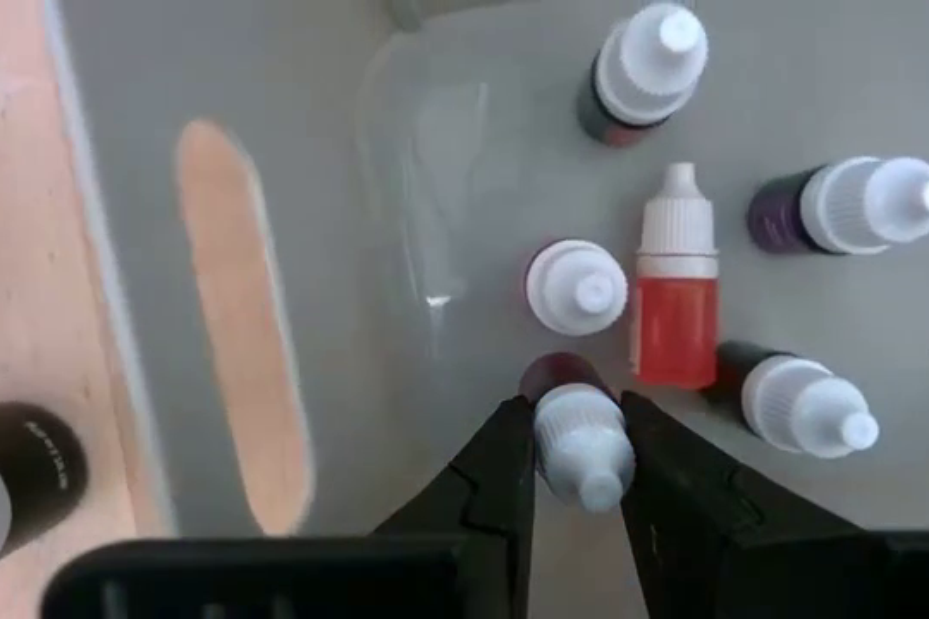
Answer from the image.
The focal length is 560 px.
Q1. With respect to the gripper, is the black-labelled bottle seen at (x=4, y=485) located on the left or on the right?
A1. left

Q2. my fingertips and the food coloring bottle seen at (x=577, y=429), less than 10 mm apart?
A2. no

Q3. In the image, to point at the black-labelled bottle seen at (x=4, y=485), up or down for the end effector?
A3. down

